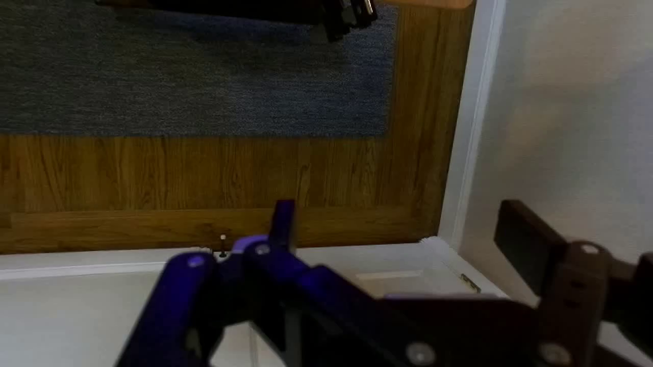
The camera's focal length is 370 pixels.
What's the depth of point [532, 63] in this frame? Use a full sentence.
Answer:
Point [532, 63] is at a depth of 111.8 cm.
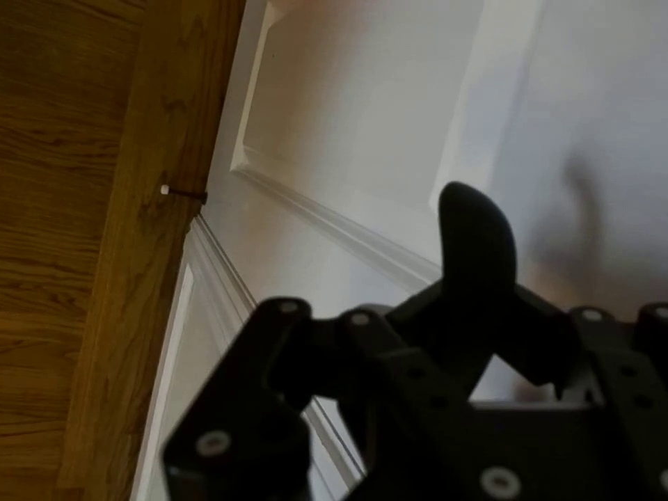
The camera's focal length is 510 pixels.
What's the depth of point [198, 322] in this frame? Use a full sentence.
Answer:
Point [198, 322] is at a depth of 79.1 cm.
